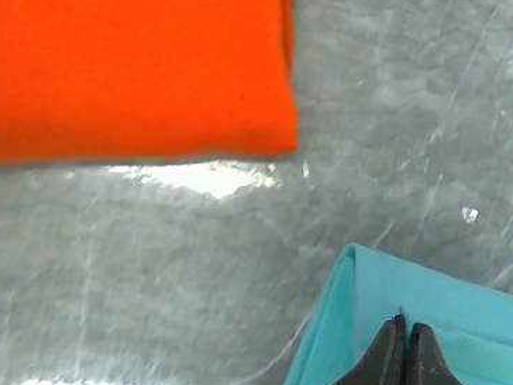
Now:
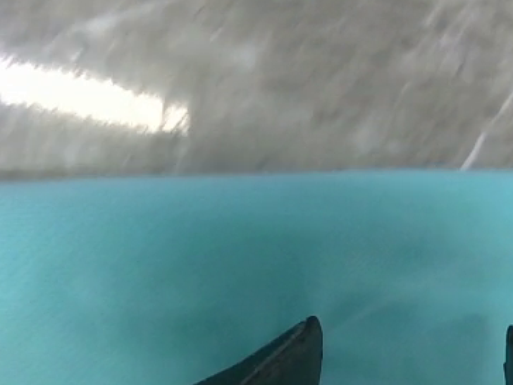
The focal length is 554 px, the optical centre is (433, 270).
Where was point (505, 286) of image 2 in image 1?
out of view
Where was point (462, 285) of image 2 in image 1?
out of view
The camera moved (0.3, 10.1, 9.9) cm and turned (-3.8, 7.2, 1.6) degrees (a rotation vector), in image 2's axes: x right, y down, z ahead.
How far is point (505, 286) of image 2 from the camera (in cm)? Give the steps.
Match in image 1: out of view, so can't triangulate
Estimated depth ≈ 18.2 cm
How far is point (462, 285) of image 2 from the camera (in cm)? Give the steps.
Match in image 1: out of view, so can't triangulate
Estimated depth ≈ 17.5 cm
